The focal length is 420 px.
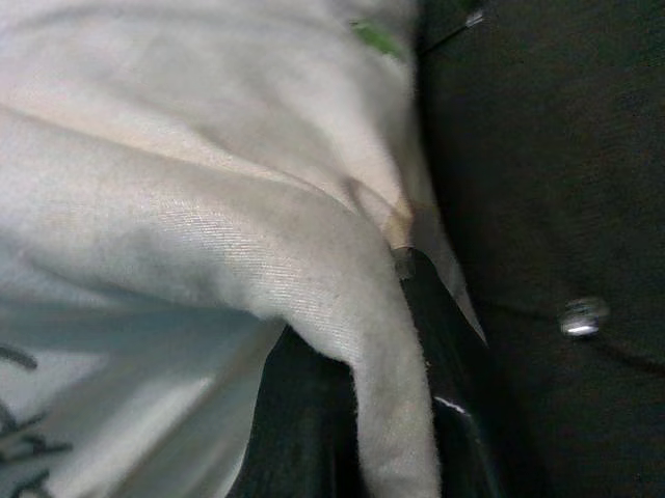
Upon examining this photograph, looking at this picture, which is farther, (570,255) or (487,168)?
(487,168)

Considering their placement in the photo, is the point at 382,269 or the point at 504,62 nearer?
the point at 382,269

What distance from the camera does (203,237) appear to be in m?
0.07

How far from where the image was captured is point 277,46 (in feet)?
0.46

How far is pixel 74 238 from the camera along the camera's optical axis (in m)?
0.07

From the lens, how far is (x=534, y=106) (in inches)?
8.73

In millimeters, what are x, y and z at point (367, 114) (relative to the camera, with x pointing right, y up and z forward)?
(11, 40, 129)

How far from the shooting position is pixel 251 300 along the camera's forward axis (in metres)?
0.07

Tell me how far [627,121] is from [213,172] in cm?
17.3

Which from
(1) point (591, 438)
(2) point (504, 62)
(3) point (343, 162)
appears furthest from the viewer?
(2) point (504, 62)

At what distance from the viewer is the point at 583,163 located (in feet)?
0.62

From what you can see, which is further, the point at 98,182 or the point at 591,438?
the point at 591,438

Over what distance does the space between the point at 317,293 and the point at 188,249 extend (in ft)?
0.07

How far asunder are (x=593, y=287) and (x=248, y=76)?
159 mm

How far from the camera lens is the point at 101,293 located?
8.4cm

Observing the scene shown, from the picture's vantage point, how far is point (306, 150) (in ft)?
0.36

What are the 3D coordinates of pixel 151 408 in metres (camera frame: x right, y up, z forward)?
(-0.046, -0.041, 0.107)

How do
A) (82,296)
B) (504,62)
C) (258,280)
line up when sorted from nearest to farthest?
(258,280) < (82,296) < (504,62)

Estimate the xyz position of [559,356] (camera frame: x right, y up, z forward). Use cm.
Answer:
(10.2, -4.9, 19.1)

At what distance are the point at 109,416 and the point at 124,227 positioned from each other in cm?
6.2

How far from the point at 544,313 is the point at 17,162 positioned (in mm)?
206

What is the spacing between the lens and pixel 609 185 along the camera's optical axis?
0.574ft

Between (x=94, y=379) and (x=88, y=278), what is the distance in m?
0.04
